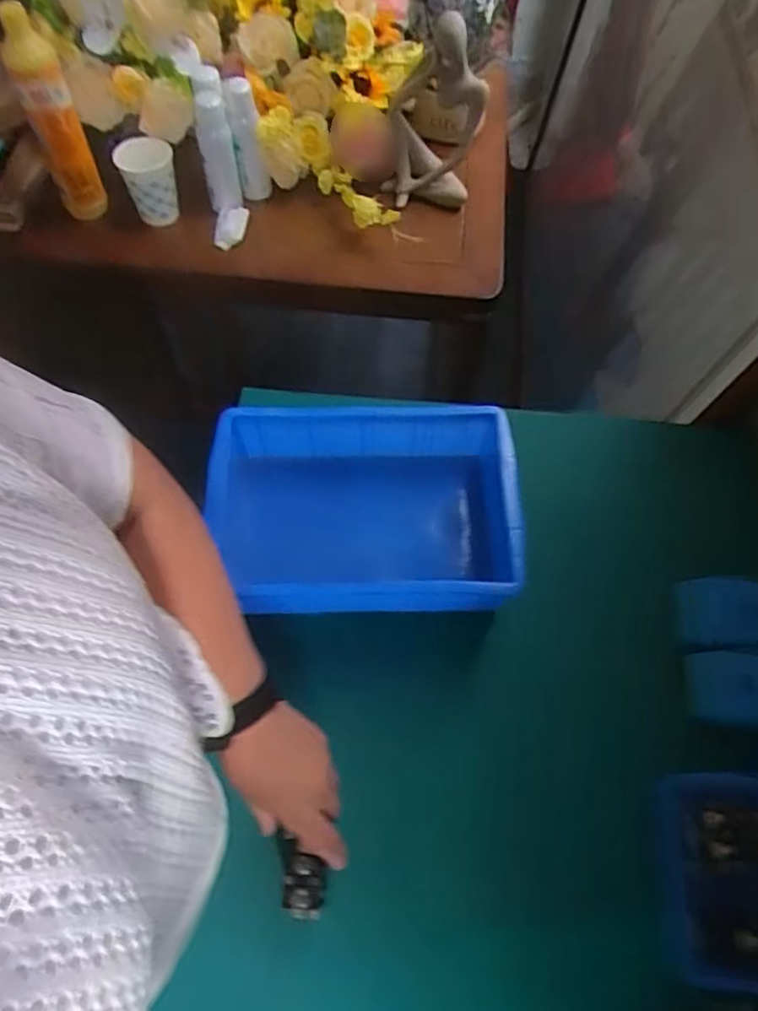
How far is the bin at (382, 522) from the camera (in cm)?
64.6
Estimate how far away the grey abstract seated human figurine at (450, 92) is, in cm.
89.0
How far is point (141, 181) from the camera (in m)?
0.87
